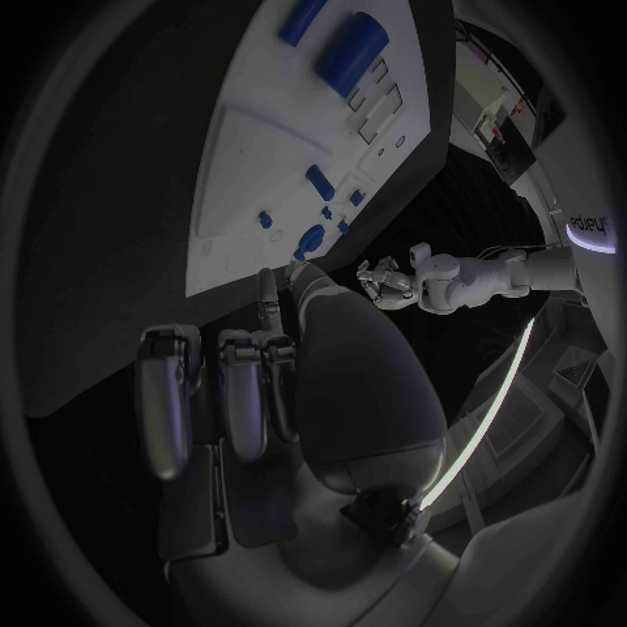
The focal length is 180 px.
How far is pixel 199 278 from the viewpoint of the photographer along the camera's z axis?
8.83 inches

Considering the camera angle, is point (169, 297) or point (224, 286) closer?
point (169, 297)

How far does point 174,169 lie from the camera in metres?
0.104

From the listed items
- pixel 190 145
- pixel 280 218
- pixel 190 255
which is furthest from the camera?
pixel 280 218

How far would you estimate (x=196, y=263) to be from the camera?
0.649 feet

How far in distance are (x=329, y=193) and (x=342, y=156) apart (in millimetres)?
84

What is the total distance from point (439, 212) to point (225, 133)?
1.476m

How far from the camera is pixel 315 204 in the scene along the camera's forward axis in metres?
0.270

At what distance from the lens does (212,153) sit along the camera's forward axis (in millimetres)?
105

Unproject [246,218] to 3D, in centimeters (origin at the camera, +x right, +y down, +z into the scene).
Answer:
(-7.2, -8.6, 18.2)

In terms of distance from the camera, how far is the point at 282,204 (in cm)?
20.4

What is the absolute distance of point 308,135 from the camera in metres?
0.152

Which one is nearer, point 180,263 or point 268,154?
point 268,154

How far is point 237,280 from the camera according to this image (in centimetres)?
29.9

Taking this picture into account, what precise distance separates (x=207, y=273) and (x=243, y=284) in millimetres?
109

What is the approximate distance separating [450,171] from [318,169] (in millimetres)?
1450

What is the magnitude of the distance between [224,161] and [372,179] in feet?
0.972

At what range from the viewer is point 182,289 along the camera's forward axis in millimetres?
220

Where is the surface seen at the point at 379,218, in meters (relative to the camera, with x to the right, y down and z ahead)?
(0.256, -0.274, 0.573)

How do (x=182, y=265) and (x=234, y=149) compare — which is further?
(x=182, y=265)

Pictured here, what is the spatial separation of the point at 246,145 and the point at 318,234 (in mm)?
233

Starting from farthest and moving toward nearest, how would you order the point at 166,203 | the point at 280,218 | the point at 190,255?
the point at 280,218
the point at 190,255
the point at 166,203

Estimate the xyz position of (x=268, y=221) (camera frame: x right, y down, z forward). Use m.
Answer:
(-0.047, -0.085, 0.189)
